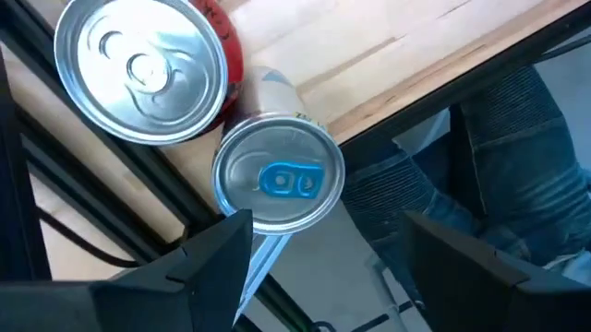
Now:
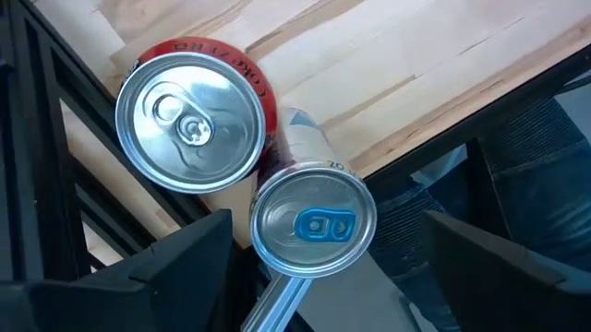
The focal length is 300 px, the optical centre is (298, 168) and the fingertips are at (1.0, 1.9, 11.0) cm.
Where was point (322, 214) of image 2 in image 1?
[288, 168]
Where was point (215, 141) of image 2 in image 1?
[173, 86]
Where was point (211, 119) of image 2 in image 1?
[167, 61]
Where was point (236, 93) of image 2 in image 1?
[196, 34]
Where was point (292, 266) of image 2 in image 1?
[258, 221]
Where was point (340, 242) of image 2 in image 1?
[307, 198]
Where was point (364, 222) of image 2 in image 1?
[332, 177]
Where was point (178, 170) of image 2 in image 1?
[133, 118]
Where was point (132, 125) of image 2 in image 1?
[76, 62]
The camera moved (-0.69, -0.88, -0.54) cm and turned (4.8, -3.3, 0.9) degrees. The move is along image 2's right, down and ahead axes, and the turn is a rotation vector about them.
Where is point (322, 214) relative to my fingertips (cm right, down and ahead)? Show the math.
Match in image 1: (288, 168)
Lens distortion: small
Corrected for the turn = (288, 168) rotated by (-4.8, 3.3, -0.9) degrees = (305, 193)
Parallax in y = 193 − 214 = -21 px
Pixels from centre = 193 − 168 = 25 px
Depth = (focal length × move down − pixels from centre × move ahead) / parallax = (300 × (-0.88) − 25 × (-0.54)) / (-21) = (-264 − (-13.5)) / (-21) = -250.5 / (-21) = 11.9 cm
Right of the camera = (x − centre x) × depth / focal length = (322 − 298) × 11.9 / 300 = 1.0 cm
Down from the camera = (y − centre y) × depth / focal length = (214 − 168) × 11.9 / 300 = 1.8 cm
Offset = (right, down, depth) − fingertips = (1.0, 1.8, 11.9) − (1.0, 1.9, 11.0) = (0.0, -0.1, 0.9) cm
Between the fingers? maybe
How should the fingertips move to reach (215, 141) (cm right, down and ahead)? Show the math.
Match in image 1: (173, 86)
Lens distortion: small
Corrected for the turn = (173, 86) rotated by (-4.8, 3.3, -0.9) degrees = (194, 116)
Parallax in y = 116 − 141 = -25 px
Pixels from centre = 116 − 168 = -52 px
Depth = (focal length × move down − pixels from centre × move ahead) / parallax = (300 × (-0.88) − (-52) × (-0.54)) / (-25) = (-264 − 28.08) / (-25) = -292.08 / (-25) = 11.7 cm
Right of the camera = (x − centre x) × depth / focal length = (215 − 298) × 11.7 / 300 = -3.2 cm
Down from the camera = (y − centre y) × depth / focal length = (141 − 168) × 11.7 / 300 = -1.1 cm
Offset = (right, down, depth) − fingertips = (-3.2, -1.1, 11.7) − (1.0, 1.9, 11.0) = (-4.2, -3.0, 0.7) cm
Between the fingers? no
